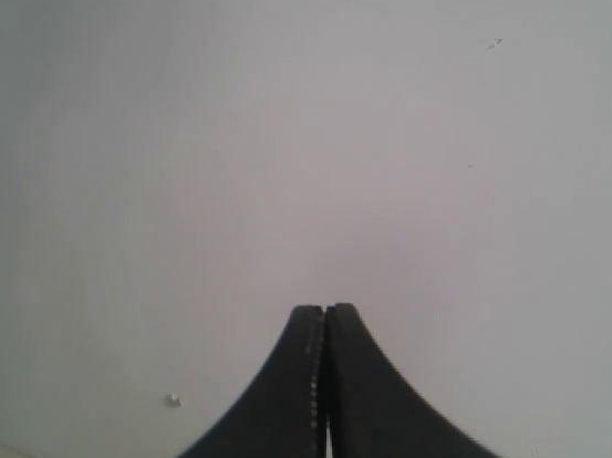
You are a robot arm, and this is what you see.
The camera is separated from the point at (149, 354) by sixty-three centimetres.
Straight-line distance, the point at (149, 354) to the point at (493, 230): forty centimetres.
Of the point at (54, 412) and the point at (174, 1), the more distant from the viewpoint is the point at (54, 412).
Measured from the camera, the point at (198, 285) is fifty-nine centimetres away.
The distance between the camera and the point at (189, 59) comes out to fifty-five centimetres.
Of the point at (493, 230) and the point at (220, 445), the more distant from the viewpoint is the point at (493, 230).
Going straight from the point at (174, 1) to the point at (220, 445) covers fifty-six centimetres.
The point at (189, 59) and the point at (198, 285) are twenty-four centimetres apart.
